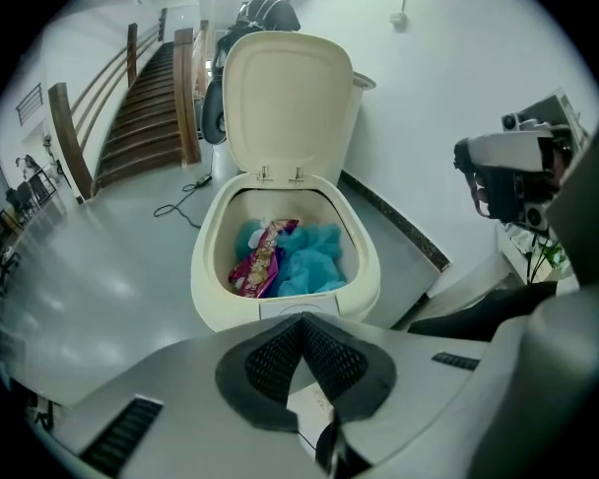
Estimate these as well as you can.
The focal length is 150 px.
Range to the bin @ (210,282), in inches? 5in.
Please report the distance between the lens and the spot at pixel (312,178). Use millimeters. 288mm.
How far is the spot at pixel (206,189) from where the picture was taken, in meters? 0.98m.
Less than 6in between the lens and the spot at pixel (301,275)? No.
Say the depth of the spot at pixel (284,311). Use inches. 5in.
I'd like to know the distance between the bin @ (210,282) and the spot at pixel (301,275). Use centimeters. 13cm.
